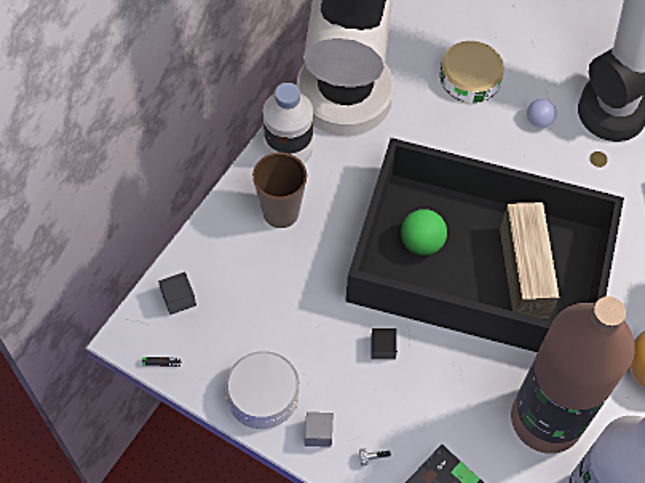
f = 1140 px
Compute the norm of the vector from the can at [471, 72] to the bottle at [288, 123]. Spell it out.
Answer: twenty-eight centimetres
distance from camera to the spot at pixel [430, 321]? Spell it out.
Answer: one hundred thirty-eight centimetres
how far away is the spot at pixel [605, 435] from the spot at pixel [201, 233]
Spell it out.
Answer: fifty-seven centimetres
Distance of the can at [471, 72] from the lens? Spell it out.
Answer: one hundred fifty-two centimetres
Camera-to-bottle at [288, 123] range? Spell it out.
Answer: one hundred forty centimetres
the depth at the spot at pixel [613, 405]? Spell it out.
Answer: one hundred thirty-four centimetres
Is the spot at pixel [265, 107] more in the foreground than the spot at pixel [605, 435]? Reply YES or NO.
Answer: NO
